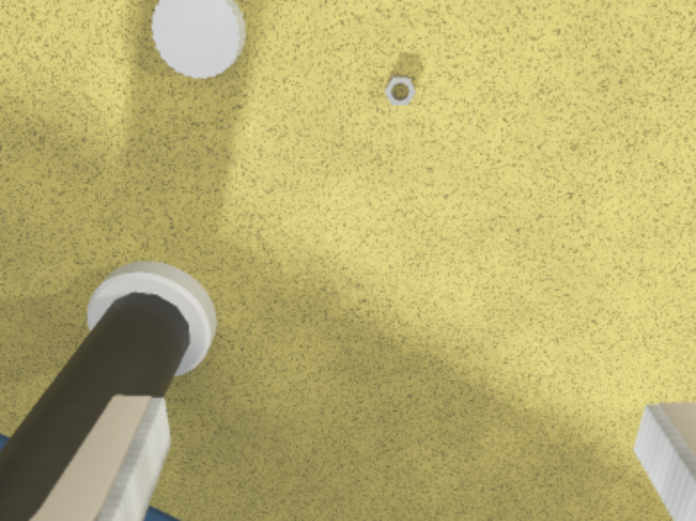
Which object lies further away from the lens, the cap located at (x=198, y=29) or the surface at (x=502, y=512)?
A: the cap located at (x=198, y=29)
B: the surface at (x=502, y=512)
B
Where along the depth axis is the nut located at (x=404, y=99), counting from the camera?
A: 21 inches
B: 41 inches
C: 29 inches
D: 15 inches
D
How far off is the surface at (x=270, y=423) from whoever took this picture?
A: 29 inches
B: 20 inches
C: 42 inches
B
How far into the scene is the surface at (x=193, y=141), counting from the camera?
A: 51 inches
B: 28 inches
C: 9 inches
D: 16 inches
D
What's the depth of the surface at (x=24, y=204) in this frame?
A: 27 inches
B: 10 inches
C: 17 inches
C
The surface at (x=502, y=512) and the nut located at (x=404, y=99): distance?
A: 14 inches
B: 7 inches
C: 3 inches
A
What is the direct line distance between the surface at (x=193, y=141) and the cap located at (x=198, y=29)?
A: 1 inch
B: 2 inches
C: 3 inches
C
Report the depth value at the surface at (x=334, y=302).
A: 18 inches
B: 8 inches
A
